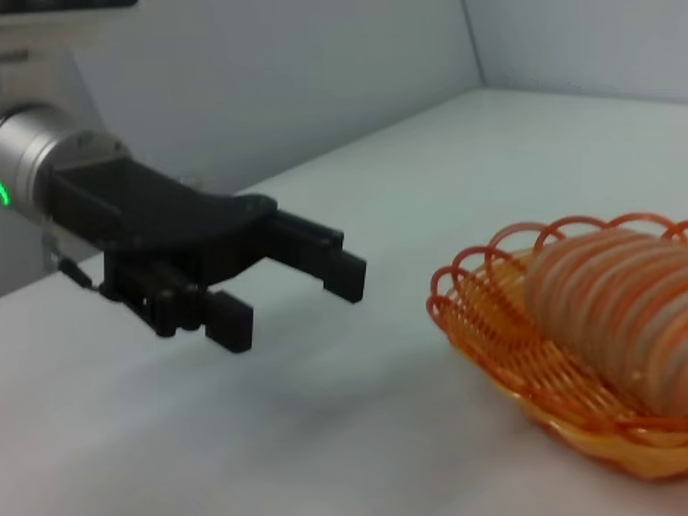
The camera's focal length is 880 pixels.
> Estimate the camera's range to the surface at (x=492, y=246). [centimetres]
about 45.9 cm
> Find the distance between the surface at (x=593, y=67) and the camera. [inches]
about 29.8 in
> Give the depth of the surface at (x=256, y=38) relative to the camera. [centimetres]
about 83.7 cm
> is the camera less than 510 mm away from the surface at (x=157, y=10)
no
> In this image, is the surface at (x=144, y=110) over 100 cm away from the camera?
no
